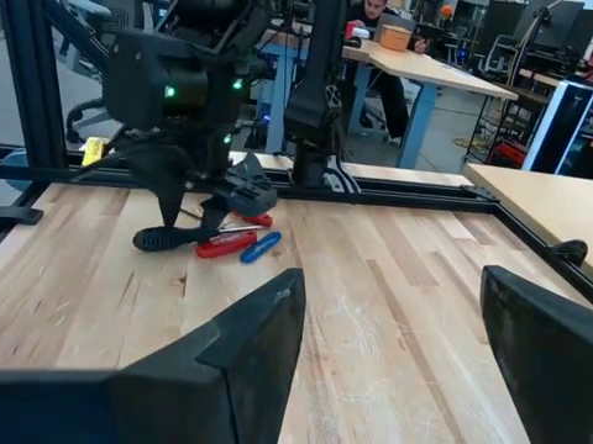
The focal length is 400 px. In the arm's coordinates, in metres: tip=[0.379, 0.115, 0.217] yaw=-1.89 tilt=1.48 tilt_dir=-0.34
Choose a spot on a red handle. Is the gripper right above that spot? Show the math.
Red handle: pixel (225, 244)
Spot straight below the gripper: below the image
Offset right in the image: about -0.129 m
Offset up in the image: about 0.328 m
Image right, in the arm's axes = (cos(yaw), sin(yaw)) = (cos(-1.89), sin(-1.89)) = (-0.314, -0.949)
Image up, in the arm's axes = (-sin(yaw), cos(yaw)) = (0.949, -0.314)
Move = offset right * image right + offset up * image up = -0.129 * (-0.314, -0.949) + 0.328 * (0.949, -0.314) = (0.352, 0.019) m
Target = tip + move = (0.379, 0.115) + (0.352, 0.019) = (0.731, 0.134) m
Distance to move = sqrt(0.352^2 + 0.019^2) = 0.353 m
Lined up (within 0.02 m)? 0.353 >= 0.02, so no
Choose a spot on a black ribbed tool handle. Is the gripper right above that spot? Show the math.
Black ribbed tool handle: pixel (159, 238)
Spot straight below the gripper: below the image
Offset right in the image: about -0.198 m
Offset up in the image: about 0.307 m
Image right, in the arm's axes = (cos(yaw), sin(yaw)) = (cos(-1.89), sin(-1.89)) = (-0.314, -0.949)
Image up, in the arm's axes = (-sin(yaw), cos(yaw)) = (0.949, -0.314)
Move = offset right * image right + offset up * image up = -0.198 * (-0.314, -0.949) + 0.307 * (0.949, -0.314) = (0.354, 0.092) m
Target = tip + move = (0.379, 0.115) + (0.354, 0.092) = (0.733, 0.207) m
Distance to move = sqrt(0.354^2 + 0.092^2) = 0.366 m
Lined up (within 0.02 m)? 0.366 >= 0.02, so no
